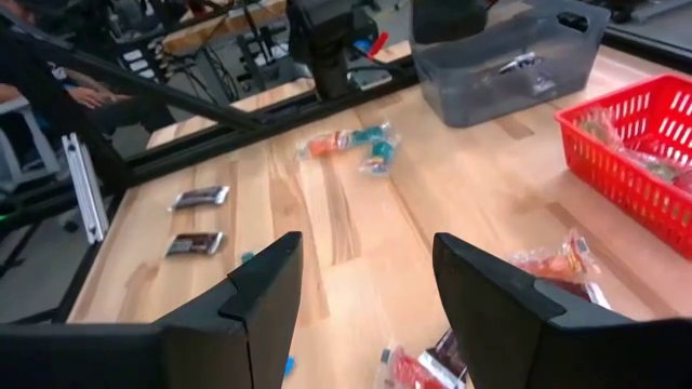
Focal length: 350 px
Question: Looking at this photo, is the spot at pixel <203, 150> or the spot at pixel <454, 21> farther from where the picture was taken?
Answer: spot at pixel <203, 150>

Question: Determine whether the spot at pixel <146, 268> is positioned at a distance of less than 80 cm from the camera. Write 1 for yes and 0 for no.
Answer: 1

Question: depth of the spot at pixel <675, 78>
Give it in centimetres.
Answer: 29.9

Question: From where this photo was taken, how far away is the spot at pixel <40, 367> (centimetres)?
Answer: 3.3

Question: What's the distance from my viewpoint to the spot at pixel <610, 203> (centimetres)?
Answer: 28.9

